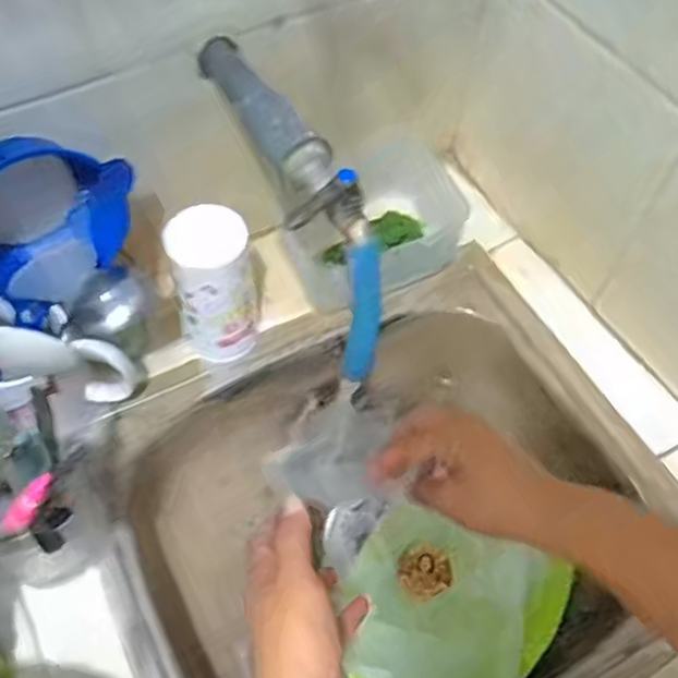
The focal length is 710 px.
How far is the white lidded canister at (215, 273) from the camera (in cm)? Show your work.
Opposite edges: (196, 204), (234, 361)
True span ~ 13.4 cm
Span in pixels = sqrt((234 - 196)**2 + (361 - 204)**2) = 162 px
Depth = focal length * true span / span in pixels = 710 * 13.4 / 162 = 58.7 cm
